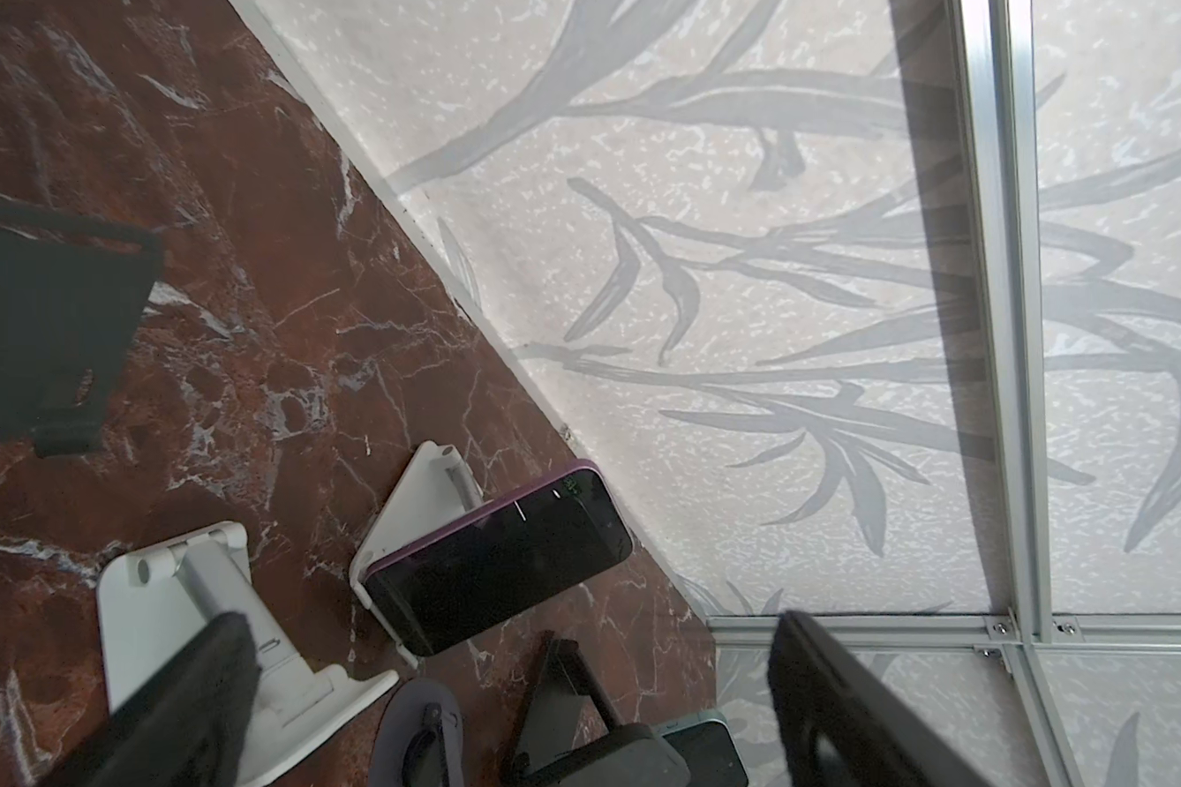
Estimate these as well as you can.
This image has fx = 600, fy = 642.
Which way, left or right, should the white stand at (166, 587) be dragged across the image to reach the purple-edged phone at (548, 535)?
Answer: right
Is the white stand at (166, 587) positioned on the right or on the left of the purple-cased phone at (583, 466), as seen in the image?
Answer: left
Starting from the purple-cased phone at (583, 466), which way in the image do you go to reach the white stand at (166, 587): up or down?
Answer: down
